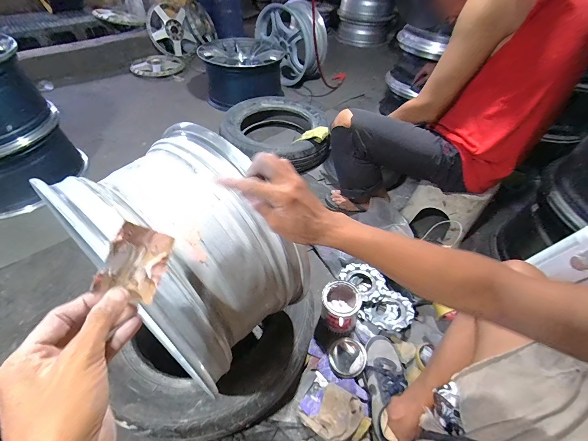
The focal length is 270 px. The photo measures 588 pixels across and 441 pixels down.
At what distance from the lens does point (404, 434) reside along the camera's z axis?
0.547 meters

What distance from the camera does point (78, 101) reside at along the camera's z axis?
5.418 feet

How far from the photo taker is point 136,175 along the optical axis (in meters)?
0.430

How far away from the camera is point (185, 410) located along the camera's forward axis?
514mm

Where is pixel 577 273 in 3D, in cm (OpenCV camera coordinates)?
(49.5, 9.3, 47.5)

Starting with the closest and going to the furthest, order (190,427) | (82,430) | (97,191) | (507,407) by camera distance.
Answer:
(82,430) < (97,191) < (507,407) < (190,427)

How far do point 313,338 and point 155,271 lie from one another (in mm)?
601

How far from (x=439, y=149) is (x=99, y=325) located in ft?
2.701

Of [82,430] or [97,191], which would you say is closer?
[82,430]

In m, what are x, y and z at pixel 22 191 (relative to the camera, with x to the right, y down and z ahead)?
(-1.075, -0.115, 1.075)

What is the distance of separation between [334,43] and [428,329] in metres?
2.233

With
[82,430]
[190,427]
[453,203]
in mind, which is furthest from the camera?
[453,203]

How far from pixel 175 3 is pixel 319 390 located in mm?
2495

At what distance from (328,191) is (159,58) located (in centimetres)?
160.0

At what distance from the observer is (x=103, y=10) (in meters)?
1.893

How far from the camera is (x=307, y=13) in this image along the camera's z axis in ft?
4.811

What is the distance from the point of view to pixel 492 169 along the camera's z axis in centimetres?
74.1

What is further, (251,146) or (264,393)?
(251,146)

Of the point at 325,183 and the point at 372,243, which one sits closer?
the point at 372,243

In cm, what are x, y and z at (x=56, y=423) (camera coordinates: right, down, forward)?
(-14.5, 12.4, 16.6)

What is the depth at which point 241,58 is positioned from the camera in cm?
153.1

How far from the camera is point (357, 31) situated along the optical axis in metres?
1.993

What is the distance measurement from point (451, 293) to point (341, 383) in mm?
473
